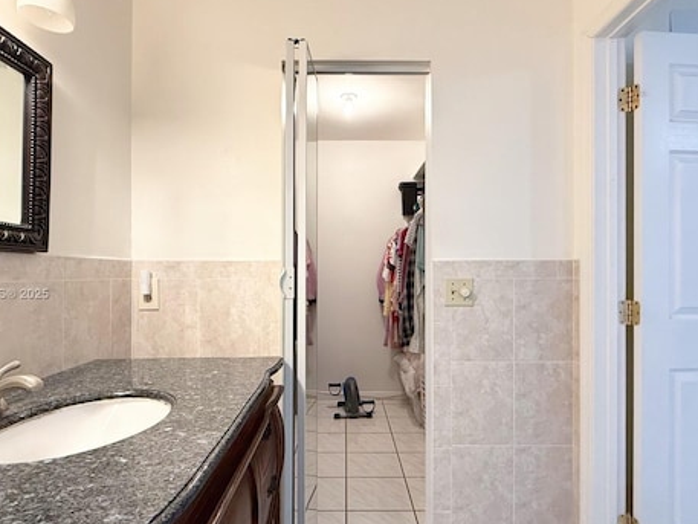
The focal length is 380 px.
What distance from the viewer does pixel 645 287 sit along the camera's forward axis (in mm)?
1369

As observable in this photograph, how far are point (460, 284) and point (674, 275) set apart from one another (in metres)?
0.73

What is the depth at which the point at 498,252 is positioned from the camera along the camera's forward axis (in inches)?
60.5

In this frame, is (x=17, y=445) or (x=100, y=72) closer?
(x=17, y=445)

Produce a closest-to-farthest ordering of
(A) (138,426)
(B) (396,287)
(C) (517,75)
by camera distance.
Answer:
(A) (138,426), (C) (517,75), (B) (396,287)

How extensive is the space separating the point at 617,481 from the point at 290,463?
120cm

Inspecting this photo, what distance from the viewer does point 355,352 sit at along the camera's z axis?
3.47 metres

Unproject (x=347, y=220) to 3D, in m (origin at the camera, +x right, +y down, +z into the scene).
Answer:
(-0.02, -0.35, 3.56)

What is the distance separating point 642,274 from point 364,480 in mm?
1670

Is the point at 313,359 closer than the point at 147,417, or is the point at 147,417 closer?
the point at 147,417

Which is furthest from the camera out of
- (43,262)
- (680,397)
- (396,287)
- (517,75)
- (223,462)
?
(396,287)

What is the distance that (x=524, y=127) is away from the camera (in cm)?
158

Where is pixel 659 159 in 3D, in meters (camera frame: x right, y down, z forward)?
(1.09, -0.35, 1.41)

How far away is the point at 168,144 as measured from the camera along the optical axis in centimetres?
156

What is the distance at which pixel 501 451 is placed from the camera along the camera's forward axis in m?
1.45

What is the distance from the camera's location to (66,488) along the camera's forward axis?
1.64ft

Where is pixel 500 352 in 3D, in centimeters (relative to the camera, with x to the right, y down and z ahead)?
(60, 36, 150)

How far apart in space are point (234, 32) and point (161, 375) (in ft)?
4.37

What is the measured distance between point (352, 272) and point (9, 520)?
10.3 feet

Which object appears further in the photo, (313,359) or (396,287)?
(396,287)

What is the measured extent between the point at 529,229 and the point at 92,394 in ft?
5.12

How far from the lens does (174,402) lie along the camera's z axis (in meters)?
0.85

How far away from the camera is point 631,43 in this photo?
153 centimetres
